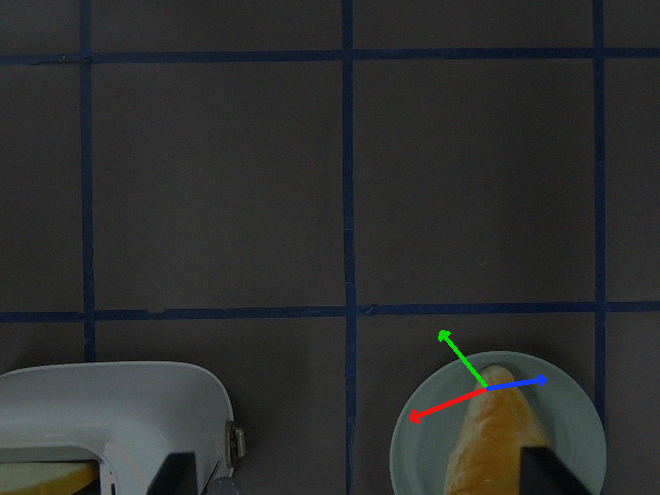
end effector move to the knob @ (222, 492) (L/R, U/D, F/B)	left 76 mm; down 111 mm; forward 188 mm
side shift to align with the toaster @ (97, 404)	left 161 mm
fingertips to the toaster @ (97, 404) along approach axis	197 mm
